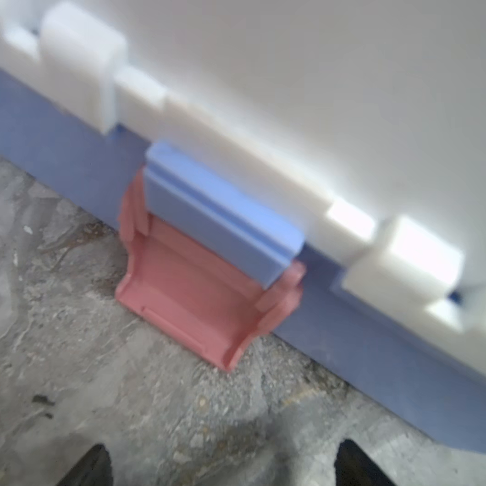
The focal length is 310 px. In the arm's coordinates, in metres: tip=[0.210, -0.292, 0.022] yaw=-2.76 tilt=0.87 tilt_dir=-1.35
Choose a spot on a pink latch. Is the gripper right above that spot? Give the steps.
Pink latch: at (195, 294)
Spot straight below the gripper: (212, 456)
Offset right in the picture ≈ -0.010 m
Offset up in the picture ≈ 0.045 m
Picture right, in the arm's axes = (cos(yaw), sin(yaw)) = (cos(-2.76), sin(-2.76)) = (-0.928, -0.372)
Picture up, in the arm's axes = (-sin(yaw), cos(yaw)) = (0.372, -0.928)
Move = offset right * picture right + offset up * picture up = -0.010 * (-0.928, -0.372) + 0.045 * (0.372, -0.928) = (0.026, -0.038) m
Target = tip + move = (0.210, -0.292) + (0.026, -0.038) = (0.236, -0.330) m
Length of the move = sqrt(0.026^2 + (-0.038)^2) = 0.046 m
Lined up (within 0.02 m)? 0.046 >= 0.02, so no
